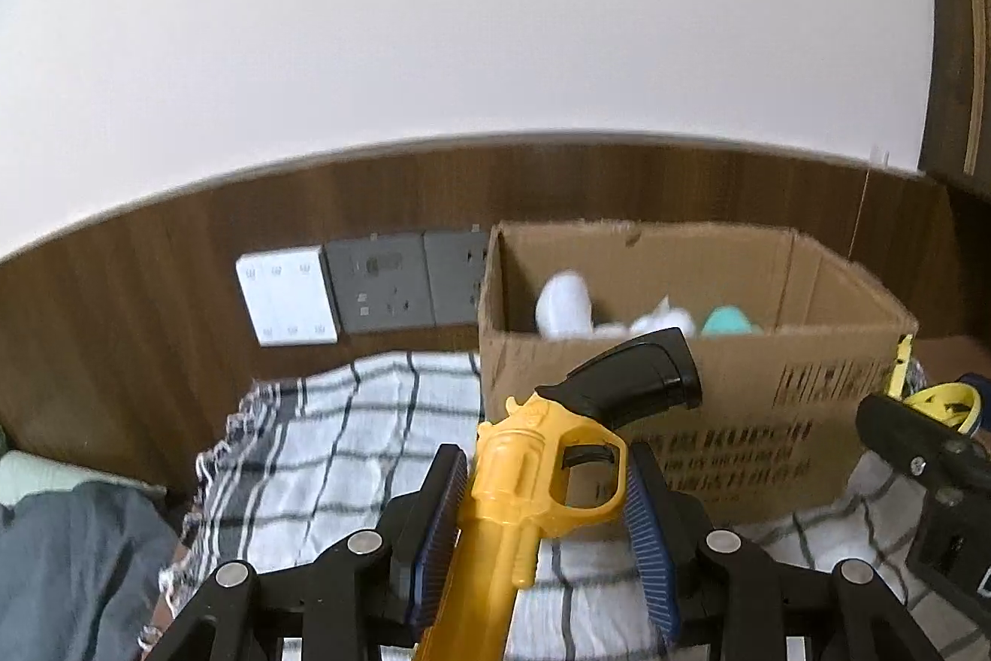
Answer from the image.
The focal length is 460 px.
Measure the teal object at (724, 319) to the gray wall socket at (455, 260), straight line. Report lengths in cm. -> 21.4
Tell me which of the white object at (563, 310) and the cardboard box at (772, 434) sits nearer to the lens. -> cardboard box
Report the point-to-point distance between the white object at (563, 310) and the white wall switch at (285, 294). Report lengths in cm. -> 25.3
